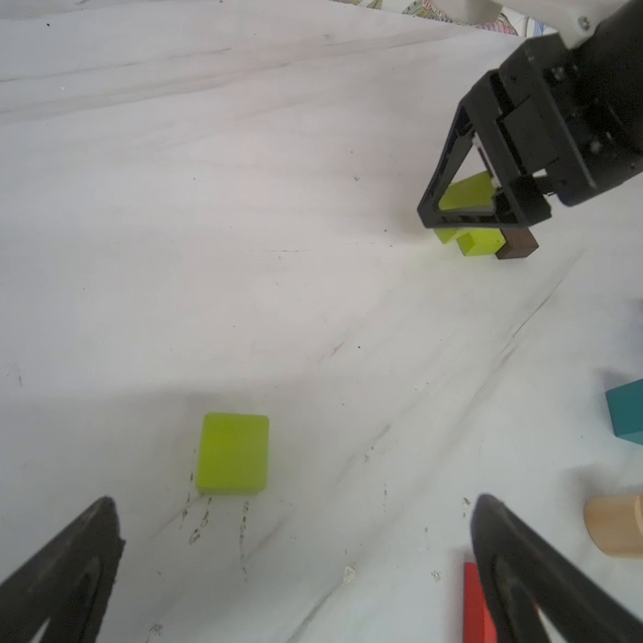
> Would you say the red block at column 475, row 612 sits to the left of the gripper?
Options: Yes | No
No
> In the camera view, which way is the yellow-green block at column 236, row 436 from the red block at column 475, row 612: left or right?
Options: left | right
left
> Is the yellow-green block at column 236, row 436 located up or down from the red block at column 475, row 612, as seen in the picture?
Options: down | up
up
